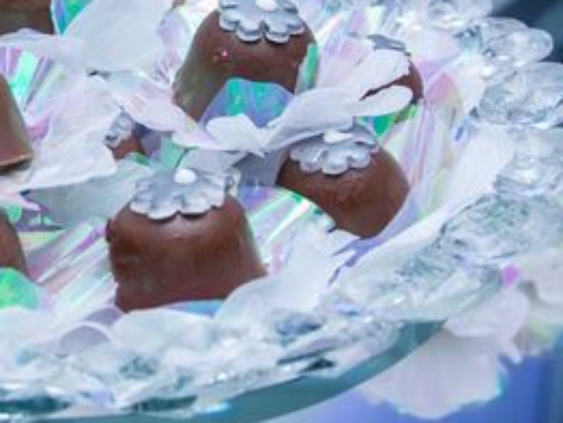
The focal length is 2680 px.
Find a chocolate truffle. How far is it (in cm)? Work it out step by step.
Position in the image: (181, 241)
Edge pixels: (114, 271), (243, 213)
Size in the image = sqrt((243 - 114)^2 + (271 - 213)^2) = 141 px
Actual size ≈ 3.7 cm
Distance = focal length * actual size / size in the image = 2680 * 3.7 / 141 = 70.3 cm
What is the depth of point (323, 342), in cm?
67.4
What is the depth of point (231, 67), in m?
0.772
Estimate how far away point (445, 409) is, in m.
0.913
